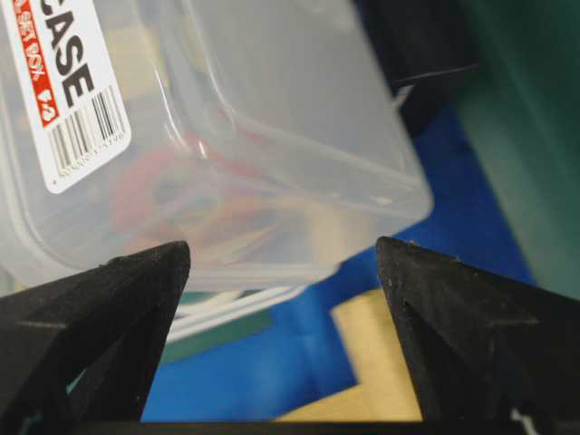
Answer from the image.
Check if the point at (450, 352) is closer to camera than the point at (22, 298). Reply YES or NO. -> NO.
From where this photo was taken, how far away is the point at (15, 420), in cm? Roughly is fine. -> 8 centimeters.
How much further away from here is the point at (131, 282) than the point at (535, 420), in cm? Roughly is fine. -> 4 centimeters.
In three-dimensional space, how far apart are the point at (450, 352) and the point at (131, 282), in cm? Roughly is fine. -> 7 centimeters.
Distance of the point at (524, 334) from the lens, in cm? Roughly is fine. -> 8 centimeters.
Give me the depth of the point at (99, 328). I need it in cm. Roughly is fine. -> 10 centimeters.
Determine the distance from the point at (22, 298) to the point at (15, 420). I need it in cm. Roughly is fine. -> 3 centimeters.
